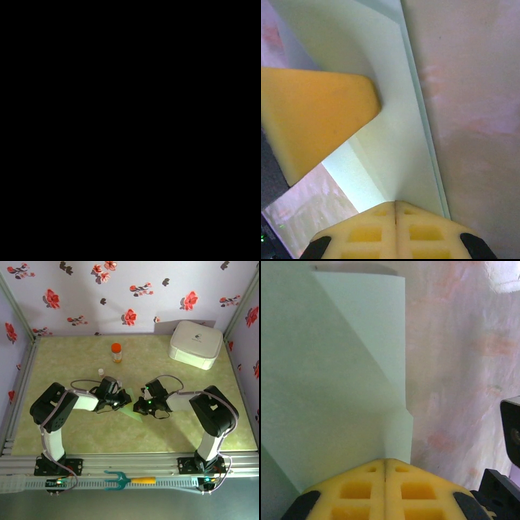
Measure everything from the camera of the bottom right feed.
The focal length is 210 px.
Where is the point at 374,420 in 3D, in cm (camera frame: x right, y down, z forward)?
(-0.7, 1.3, 8.8)

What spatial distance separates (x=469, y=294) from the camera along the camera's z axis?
0.442 ft

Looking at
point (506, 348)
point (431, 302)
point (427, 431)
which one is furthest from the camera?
point (506, 348)

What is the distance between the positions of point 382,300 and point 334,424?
0.047 meters

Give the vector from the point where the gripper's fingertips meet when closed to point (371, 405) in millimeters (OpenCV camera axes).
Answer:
(-5, -24, -11)

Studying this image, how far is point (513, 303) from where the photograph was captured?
0.225 meters

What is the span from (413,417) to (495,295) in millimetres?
134

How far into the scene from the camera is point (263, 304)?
48mm

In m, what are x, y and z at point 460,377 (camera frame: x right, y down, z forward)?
(0.049, -0.009, 0.151)

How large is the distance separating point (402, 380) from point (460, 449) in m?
0.121

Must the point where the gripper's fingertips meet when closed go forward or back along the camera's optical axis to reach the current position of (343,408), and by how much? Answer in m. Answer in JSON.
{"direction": "back", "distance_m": 0.022}

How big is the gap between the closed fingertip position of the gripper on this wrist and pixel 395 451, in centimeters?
1.1

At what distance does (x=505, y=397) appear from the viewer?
30.1cm

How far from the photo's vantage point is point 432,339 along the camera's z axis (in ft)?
0.363

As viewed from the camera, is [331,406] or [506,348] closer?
[331,406]

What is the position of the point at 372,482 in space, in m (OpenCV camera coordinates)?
(-0.006, 0.031, 0.070)

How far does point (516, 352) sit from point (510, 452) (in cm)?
21.3

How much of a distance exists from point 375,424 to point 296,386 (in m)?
0.040

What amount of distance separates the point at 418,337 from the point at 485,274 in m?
0.092

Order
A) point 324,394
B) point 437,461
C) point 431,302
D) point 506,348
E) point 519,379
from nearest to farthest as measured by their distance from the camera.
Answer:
point 324,394, point 431,302, point 437,461, point 506,348, point 519,379

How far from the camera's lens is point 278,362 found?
0.053 metres

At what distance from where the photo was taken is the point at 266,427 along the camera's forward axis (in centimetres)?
5.4

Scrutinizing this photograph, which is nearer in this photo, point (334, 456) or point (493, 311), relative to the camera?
point (334, 456)

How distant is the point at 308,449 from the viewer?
0.216 ft

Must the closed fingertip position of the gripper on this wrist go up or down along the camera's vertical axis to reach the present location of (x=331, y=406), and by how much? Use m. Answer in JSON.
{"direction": "up", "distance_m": 0.024}

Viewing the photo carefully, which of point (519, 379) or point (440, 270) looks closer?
point (440, 270)

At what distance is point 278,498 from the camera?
6.1 centimetres
